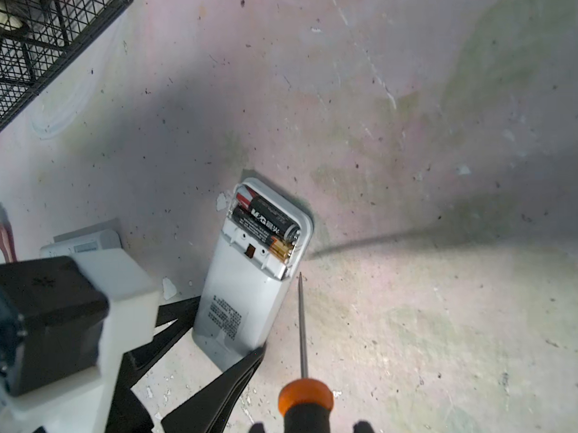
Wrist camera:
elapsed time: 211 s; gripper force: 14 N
> Is the point at (138, 32) nearer to the camera than the point at (87, 350), or the other way round?
point at (87, 350)
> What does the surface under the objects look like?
It is a worn, pale surface with pinkish and greenish patches, dark specks and scratches.
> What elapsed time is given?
211 s
> Is the distance from the camera to the point at (34, 354) smaller than the distance from the camera to the point at (344, 360)?
Yes
> What is the depth value of the screwdriver @ (304, 431) (m)?
0.082
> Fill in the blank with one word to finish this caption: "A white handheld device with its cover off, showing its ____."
Batteries
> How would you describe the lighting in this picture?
The lighting is uneven, with soft shadows across parts of the scene.
> Tell me if the point at (51, 299) is farther away than the point at (328, 275).
No
